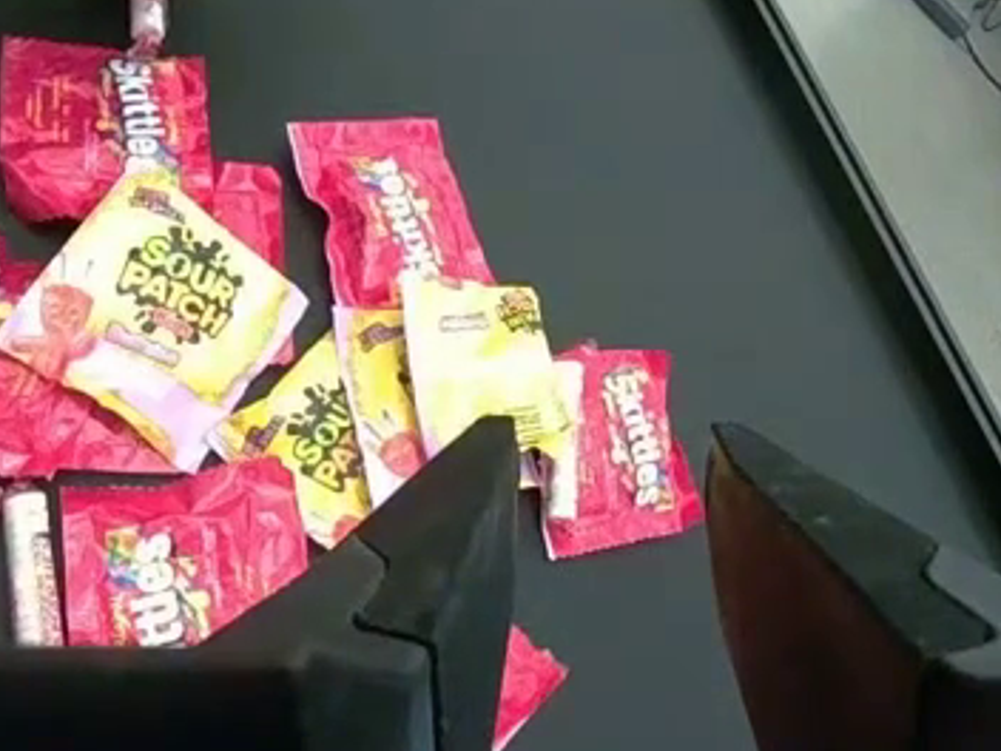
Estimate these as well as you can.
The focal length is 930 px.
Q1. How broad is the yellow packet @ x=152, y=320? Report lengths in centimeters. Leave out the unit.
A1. 7.4

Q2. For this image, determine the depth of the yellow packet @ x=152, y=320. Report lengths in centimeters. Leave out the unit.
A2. 30.5

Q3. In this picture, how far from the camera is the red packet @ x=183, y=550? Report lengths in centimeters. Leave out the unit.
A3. 29.6

